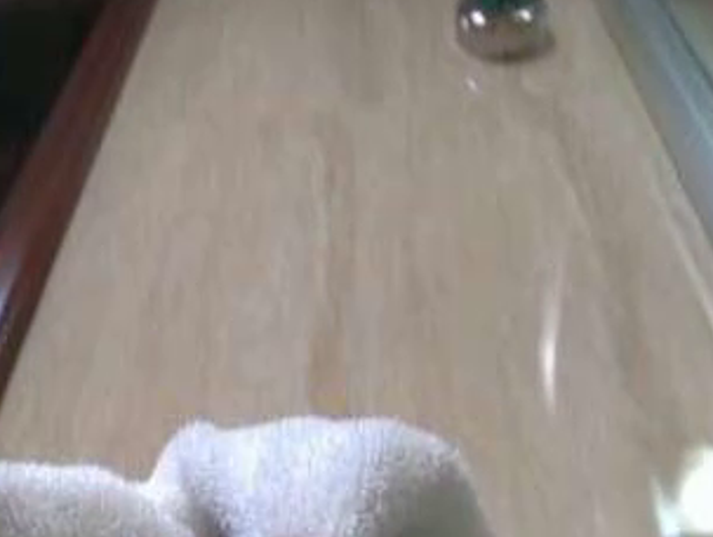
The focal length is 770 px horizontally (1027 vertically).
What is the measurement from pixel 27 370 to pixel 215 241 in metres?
0.166

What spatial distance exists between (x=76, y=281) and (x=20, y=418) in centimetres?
11.5

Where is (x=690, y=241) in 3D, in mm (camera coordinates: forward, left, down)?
(586, -233, -14)

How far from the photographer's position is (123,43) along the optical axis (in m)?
0.864

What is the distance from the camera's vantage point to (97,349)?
20.82 inches

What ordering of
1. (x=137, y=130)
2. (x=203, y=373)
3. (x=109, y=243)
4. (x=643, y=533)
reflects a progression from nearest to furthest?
(x=643, y=533), (x=203, y=373), (x=109, y=243), (x=137, y=130)

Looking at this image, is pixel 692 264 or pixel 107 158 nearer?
pixel 692 264

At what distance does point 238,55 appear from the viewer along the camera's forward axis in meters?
0.834

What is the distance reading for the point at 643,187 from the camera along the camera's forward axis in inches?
24.98

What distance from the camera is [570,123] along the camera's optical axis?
706 mm

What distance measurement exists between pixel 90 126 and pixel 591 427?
1.682 feet

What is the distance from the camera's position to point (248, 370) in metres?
0.509

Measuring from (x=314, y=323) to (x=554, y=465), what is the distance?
6.84 inches

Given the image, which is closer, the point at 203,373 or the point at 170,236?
the point at 203,373

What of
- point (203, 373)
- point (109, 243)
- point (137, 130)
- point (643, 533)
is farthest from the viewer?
point (137, 130)

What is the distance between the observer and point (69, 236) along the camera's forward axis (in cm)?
62.5

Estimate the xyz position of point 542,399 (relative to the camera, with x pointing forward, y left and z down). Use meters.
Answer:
(0.486, -0.111, 0.060)

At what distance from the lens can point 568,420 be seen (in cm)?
47.4

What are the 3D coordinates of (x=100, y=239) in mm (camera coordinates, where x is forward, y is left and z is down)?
(618, 214, -19)

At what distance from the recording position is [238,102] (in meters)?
0.762

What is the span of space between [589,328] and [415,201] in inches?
6.46

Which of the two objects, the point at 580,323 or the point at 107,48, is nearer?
the point at 580,323

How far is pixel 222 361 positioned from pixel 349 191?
0.594 ft
